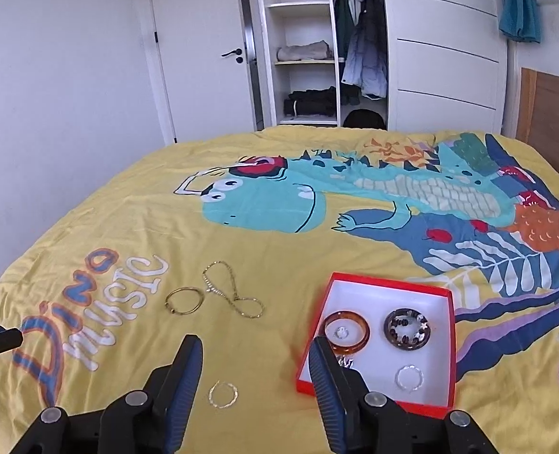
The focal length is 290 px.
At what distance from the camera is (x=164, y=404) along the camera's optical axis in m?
0.067

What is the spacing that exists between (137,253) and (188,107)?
2.016 meters

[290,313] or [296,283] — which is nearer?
[290,313]

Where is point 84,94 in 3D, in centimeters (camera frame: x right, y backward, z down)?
(-127.7, -153.5, -96.6)

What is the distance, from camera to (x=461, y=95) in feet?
4.325

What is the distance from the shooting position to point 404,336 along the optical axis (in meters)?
0.378

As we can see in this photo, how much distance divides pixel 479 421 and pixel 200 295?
490 millimetres

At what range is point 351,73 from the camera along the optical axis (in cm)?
147.8

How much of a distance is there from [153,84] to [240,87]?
86.4cm

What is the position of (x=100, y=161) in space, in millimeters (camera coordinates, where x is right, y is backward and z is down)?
(-1246, -1779, -506)

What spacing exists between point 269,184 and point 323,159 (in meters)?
0.233

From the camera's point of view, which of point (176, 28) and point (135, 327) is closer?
point (135, 327)

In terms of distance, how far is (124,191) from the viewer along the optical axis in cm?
93.6

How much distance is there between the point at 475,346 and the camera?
0.351 metres

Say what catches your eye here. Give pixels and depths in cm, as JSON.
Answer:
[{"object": "red box", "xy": [452, 339], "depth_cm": 34.2}]

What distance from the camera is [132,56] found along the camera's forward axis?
191.1cm

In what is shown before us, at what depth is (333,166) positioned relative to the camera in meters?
0.928

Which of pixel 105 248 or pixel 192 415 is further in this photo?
pixel 105 248
